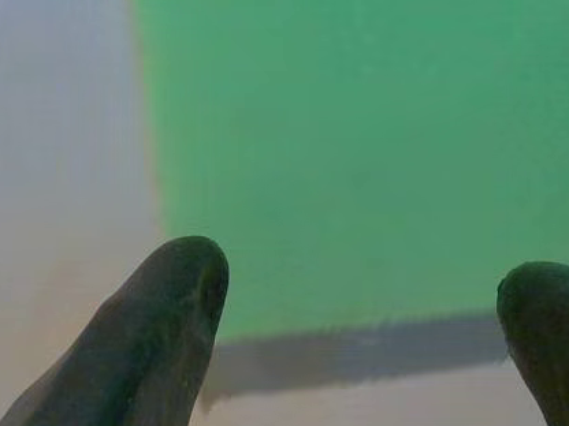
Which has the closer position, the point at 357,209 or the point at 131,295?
the point at 131,295

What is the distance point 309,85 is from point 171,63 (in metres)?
0.04

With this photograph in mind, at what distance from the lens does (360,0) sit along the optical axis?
170 millimetres

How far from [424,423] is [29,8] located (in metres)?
0.32

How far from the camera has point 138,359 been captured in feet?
0.22

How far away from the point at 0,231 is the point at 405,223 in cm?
15.7

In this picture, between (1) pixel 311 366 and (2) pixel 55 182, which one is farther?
(1) pixel 311 366

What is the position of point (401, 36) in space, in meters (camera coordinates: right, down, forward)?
(0.037, -0.056, 0.178)

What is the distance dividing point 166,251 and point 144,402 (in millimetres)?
33

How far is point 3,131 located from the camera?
19.8 cm

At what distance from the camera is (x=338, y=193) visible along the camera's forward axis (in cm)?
20.6

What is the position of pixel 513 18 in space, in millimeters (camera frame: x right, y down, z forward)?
(75, -64, 180)

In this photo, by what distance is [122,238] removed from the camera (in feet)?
0.75

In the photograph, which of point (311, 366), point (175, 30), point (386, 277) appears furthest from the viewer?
point (311, 366)

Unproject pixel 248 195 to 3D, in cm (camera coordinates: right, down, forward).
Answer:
(-1.3, -0.6, 20.1)

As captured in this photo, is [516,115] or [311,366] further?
[311,366]

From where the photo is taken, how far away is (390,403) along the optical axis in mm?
331

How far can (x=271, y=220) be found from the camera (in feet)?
0.68

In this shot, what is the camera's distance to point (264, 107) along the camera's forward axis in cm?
18.4

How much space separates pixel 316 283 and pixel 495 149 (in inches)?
3.46

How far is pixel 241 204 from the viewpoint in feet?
0.66

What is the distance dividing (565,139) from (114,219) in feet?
0.59

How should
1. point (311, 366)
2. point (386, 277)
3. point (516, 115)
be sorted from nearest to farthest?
1. point (516, 115)
2. point (386, 277)
3. point (311, 366)
